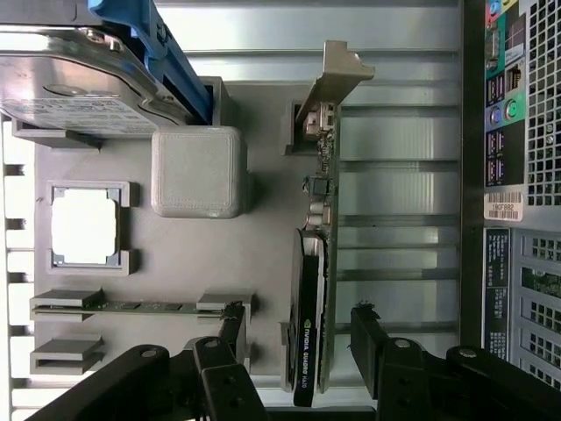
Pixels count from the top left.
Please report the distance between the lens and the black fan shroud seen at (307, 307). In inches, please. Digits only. 6.8
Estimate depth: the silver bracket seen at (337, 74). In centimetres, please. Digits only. 12.6
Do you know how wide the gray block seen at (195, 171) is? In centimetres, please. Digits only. 2.7
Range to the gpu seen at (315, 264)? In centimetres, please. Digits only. 17.1
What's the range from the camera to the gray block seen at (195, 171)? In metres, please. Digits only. 0.105
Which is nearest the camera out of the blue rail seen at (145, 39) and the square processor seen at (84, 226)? blue rail
